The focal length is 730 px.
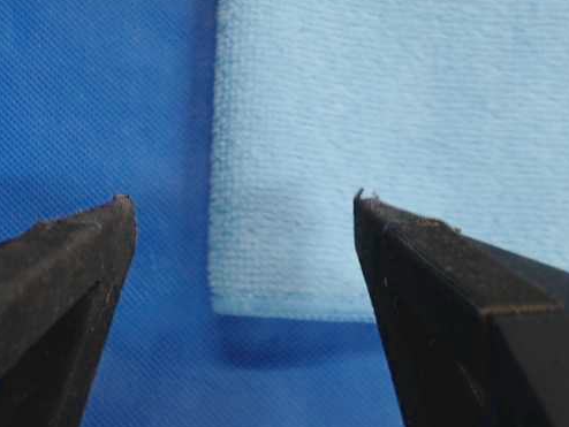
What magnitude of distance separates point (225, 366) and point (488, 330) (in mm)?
101

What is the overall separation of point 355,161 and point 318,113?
0.61 inches

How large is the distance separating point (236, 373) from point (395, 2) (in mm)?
105

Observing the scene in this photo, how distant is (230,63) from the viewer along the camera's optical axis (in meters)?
0.186

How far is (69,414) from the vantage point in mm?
127

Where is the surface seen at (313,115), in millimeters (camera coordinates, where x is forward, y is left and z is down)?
(187, -7, -25)

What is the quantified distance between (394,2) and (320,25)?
2.2 cm

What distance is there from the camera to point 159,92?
18.8cm

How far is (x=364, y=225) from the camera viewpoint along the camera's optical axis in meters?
0.156

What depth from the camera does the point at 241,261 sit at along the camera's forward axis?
0.183m

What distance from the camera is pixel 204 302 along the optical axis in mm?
186

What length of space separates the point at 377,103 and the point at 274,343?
6.7cm

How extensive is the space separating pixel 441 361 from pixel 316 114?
7.8cm

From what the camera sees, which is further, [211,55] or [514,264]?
[211,55]

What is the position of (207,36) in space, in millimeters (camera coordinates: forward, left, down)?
(191, 20, -47)

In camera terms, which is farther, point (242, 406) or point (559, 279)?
point (242, 406)

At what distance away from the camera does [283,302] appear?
0.184 metres

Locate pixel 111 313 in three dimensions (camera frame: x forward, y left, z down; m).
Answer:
(0.150, 0.036, 0.021)

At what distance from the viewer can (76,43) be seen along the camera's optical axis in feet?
0.614

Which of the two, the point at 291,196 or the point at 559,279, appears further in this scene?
the point at 291,196

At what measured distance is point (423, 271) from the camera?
119mm
